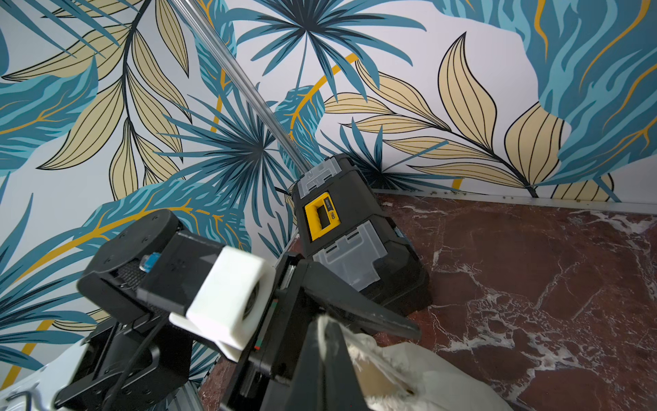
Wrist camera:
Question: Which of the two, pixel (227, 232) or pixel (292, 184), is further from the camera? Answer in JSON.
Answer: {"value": "pixel (292, 184)"}

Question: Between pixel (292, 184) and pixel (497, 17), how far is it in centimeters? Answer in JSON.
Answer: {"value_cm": 69.7}

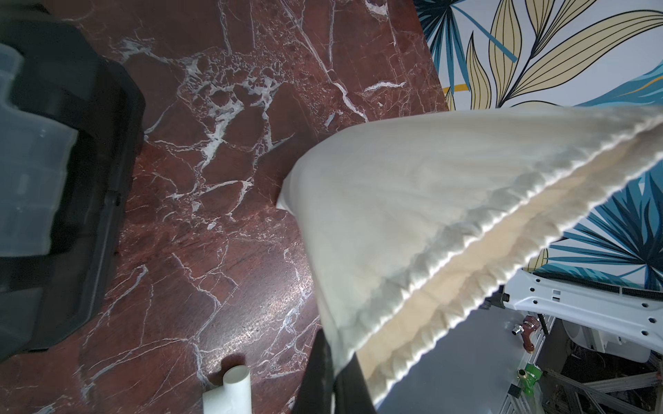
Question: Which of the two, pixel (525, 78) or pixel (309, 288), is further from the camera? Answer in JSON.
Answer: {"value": "pixel (525, 78)"}

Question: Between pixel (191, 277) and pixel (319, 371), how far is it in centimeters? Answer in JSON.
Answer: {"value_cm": 30.7}

